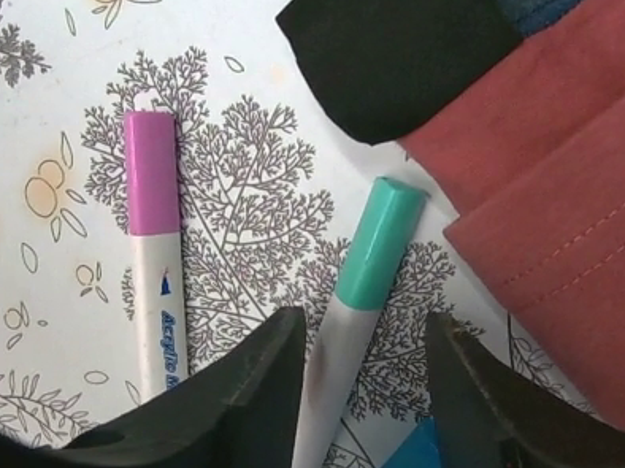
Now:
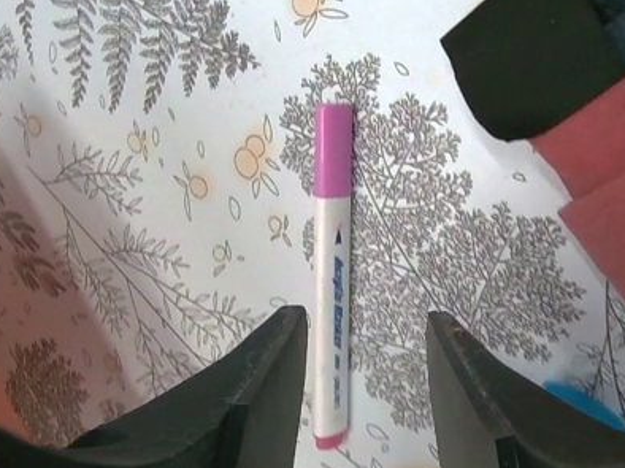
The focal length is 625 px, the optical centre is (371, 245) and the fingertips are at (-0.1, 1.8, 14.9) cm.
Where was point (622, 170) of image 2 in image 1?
[521, 171]
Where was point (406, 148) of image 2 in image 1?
[247, 165]
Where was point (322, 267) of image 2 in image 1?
[146, 327]
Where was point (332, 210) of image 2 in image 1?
[153, 250]
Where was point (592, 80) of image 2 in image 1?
[474, 53]
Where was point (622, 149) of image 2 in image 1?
[519, 144]
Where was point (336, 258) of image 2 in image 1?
[164, 314]
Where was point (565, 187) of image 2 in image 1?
[449, 201]
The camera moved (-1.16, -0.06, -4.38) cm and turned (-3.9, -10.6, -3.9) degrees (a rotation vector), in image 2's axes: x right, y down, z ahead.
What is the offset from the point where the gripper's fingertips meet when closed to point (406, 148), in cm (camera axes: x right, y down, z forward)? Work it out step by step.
Same point in image 1: (247, 165)
Lens distortion: small
Without the rotation = (247, 165) rotated by (3.9, 10.6, 3.9) degrees = (371, 119)
Disparity in x = 371 - 406 = -35 px
Pixels from centre = 371 - 371 = 0 px
Depth = (focal length · move right - pixels from centre · move ahead) / disparity = (625 · (-1.16) - 0 · (-4.38)) / (-35) = (-725 - 0) / (-35) = -725 / (-35) = 20.7 cm
Right of the camera = (x - centre x) · depth / focal length = (406 - 371) · 20.7 / 625 = 1.2 cm
Down from the camera = (y - centre y) · depth / focal length = (148 - 245) · 20.7 / 625 = -3.2 cm
From the fingertips = (right, down, depth) - fingertips = (1.2, -3.2, 20.7) - (-0.1, 1.8, 14.9) = (1.3, -5.0, 5.8) cm
Between the fingers? no
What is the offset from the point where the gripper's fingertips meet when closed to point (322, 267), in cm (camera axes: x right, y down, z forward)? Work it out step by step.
Same point in image 1: (146, 327)
Lens distortion: small
Without the rotation = (146, 327) rotated by (3.9, 10.6, 3.9) degrees = (267, 270)
Disparity in x = 267 - 322 = -55 px
Pixels from centre = 267 - 371 = -104 px
Depth = (focal length · move right - pixels from centre · move ahead) / disparity = (625 · (-1.16) - (-104) · (-4.38)) / (-55) = (-725 - 455.52) / (-55) = -1180.52 / (-55) = 21.5 cm
Right of the camera = (x - centre x) · depth / focal length = (322 - 371) · 21.5 / 625 = -1.7 cm
Down from the camera = (y - centre y) · depth / focal length = (267 - 245) · 21.5 / 625 = 0.8 cm
From the fingertips = (right, down, depth) - fingertips = (-1.7, 0.8, 21.5) - (-0.1, 1.8, 14.9) = (-1.6, -1.0, 6.6) cm
Between the fingers? no
